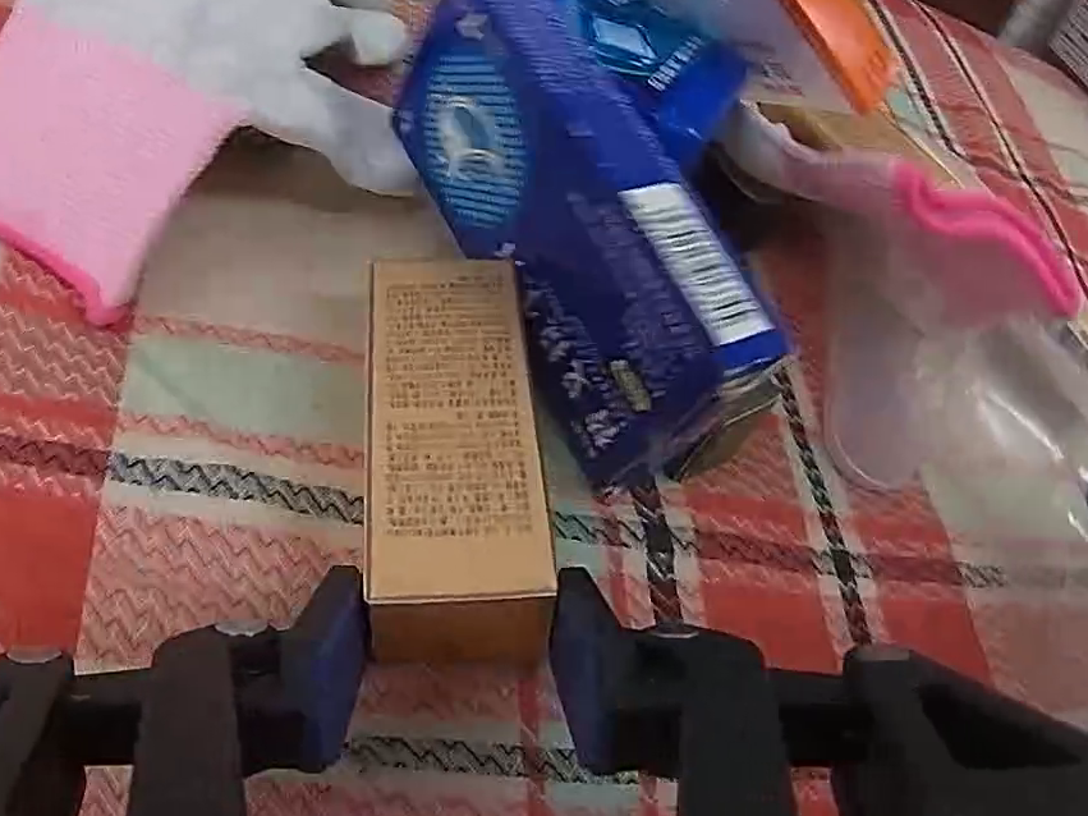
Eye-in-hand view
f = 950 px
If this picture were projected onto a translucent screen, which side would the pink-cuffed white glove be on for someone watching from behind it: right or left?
right
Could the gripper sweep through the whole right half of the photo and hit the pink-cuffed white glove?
no
